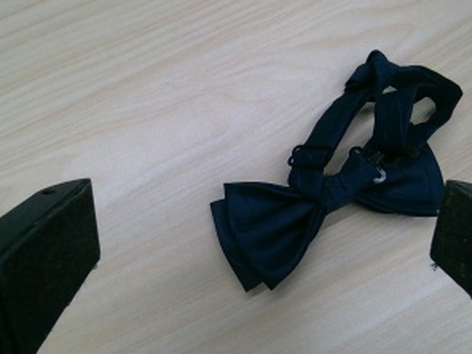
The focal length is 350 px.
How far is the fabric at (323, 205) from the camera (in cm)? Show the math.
True span ~ 14.7 cm
Opposite edges: (241, 281), (456, 85)
Span in the image = sqrt((456 - 241)**2 + (281 - 85)**2) = 291 px
Distance = focal length * true span / span in the image = 350 * 14.7 / 291 = 17.7 cm
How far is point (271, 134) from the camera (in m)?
0.193
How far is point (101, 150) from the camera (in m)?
0.197
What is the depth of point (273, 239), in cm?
17.2
